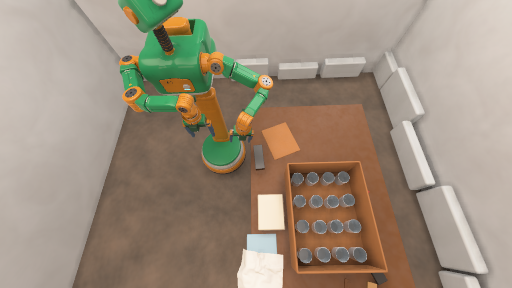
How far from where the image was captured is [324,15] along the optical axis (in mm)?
1731

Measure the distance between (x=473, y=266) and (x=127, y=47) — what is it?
3.287 metres

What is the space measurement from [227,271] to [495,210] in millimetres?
1816

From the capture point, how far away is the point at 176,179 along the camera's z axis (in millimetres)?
1883

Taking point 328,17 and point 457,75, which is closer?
point 457,75

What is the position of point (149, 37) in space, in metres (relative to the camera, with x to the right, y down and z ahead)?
(-0.452, -0.452, 0.840)

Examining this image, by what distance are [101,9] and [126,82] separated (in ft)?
4.928

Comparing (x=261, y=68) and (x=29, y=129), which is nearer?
(x=29, y=129)

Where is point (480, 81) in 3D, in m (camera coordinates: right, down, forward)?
(1.430, -0.398, 1.261)

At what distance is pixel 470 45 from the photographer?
1.314m

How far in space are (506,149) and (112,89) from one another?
10.202 feet

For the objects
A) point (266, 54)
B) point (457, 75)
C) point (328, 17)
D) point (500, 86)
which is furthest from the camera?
point (266, 54)

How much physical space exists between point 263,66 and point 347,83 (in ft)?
3.279

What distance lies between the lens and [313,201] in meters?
0.987

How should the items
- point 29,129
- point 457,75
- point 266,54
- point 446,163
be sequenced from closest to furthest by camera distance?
point 29,129 → point 457,75 → point 446,163 → point 266,54

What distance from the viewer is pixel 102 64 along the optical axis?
6.288 feet

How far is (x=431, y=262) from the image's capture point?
1532 mm

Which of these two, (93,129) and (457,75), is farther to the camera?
(93,129)

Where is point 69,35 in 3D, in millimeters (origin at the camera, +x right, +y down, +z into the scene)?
(-1498, -871, 1590)

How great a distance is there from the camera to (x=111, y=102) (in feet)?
6.620

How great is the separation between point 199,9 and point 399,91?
77.51 inches

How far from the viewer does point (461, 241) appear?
133.9cm

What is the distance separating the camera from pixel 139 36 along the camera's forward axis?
1.882 meters
